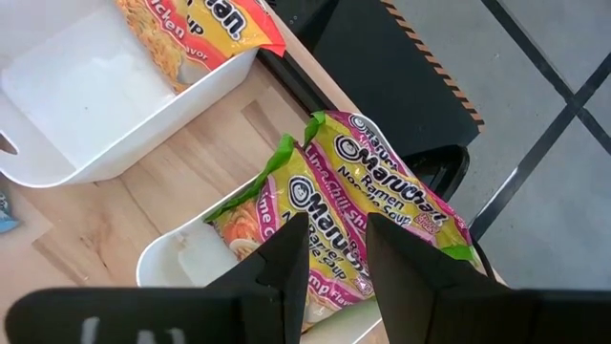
The packet at <194, 32> closer than 0.081 meters to the fingertips? (yes/no)
Answer: no
